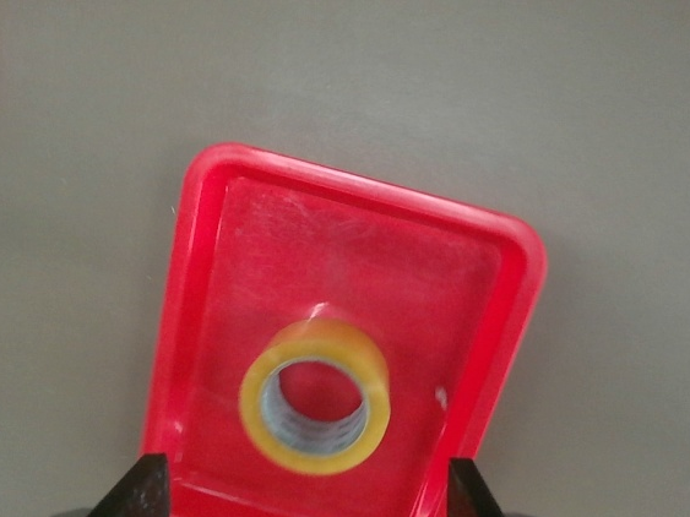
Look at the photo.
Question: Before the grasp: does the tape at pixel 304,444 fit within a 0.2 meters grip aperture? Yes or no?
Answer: Yes

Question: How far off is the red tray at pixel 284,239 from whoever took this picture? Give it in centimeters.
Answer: 37.1 centimeters from the camera.

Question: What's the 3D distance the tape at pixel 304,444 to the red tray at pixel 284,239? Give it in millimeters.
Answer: Estimated: 162 millimeters.

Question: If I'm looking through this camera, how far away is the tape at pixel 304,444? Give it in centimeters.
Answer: Depth: 37.4 centimeters.

